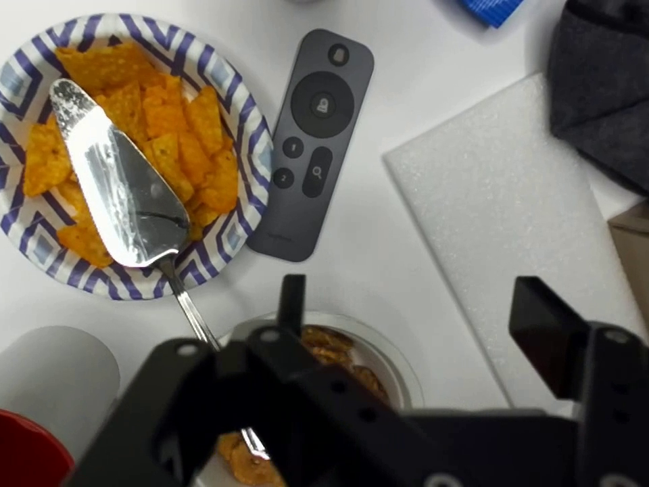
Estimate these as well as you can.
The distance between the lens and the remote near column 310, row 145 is 12.1 inches.
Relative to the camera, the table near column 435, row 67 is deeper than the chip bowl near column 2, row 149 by 2.4 inches.
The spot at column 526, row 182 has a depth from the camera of 13.2 inches.
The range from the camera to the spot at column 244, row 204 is 11.3 inches.
